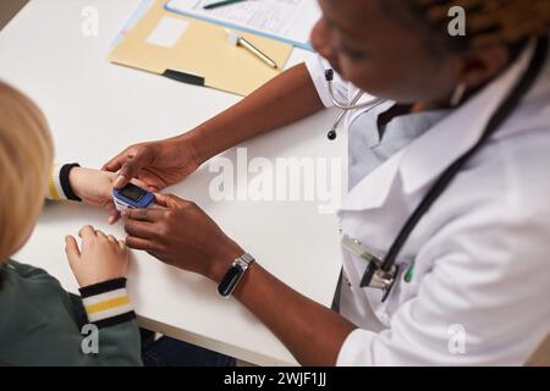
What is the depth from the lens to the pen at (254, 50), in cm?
107.2
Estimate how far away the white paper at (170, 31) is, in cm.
110.8
